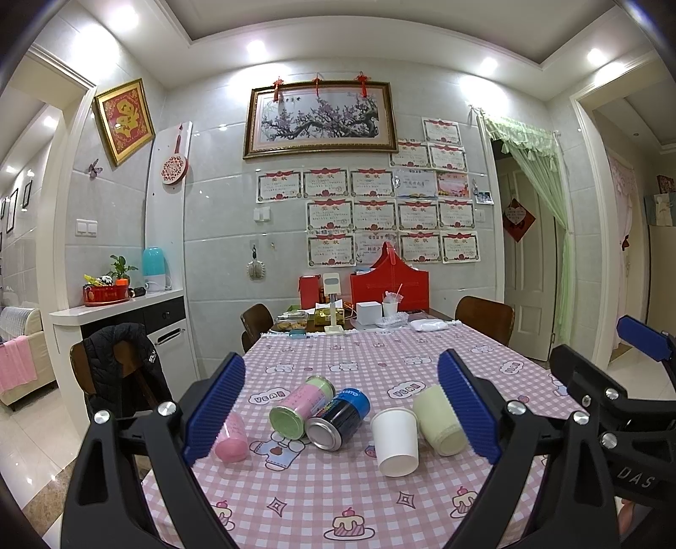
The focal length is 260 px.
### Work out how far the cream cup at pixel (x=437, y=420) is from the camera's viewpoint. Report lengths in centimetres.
~31.1 centimetres

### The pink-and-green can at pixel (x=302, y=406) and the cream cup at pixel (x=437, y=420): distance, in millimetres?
~210 millimetres

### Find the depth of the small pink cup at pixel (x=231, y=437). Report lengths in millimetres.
~300 millimetres

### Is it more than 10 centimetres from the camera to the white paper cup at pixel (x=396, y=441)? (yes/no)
yes

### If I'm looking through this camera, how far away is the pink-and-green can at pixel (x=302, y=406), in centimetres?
~38.4 centimetres

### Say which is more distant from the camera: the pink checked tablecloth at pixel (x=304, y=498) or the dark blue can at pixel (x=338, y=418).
the dark blue can

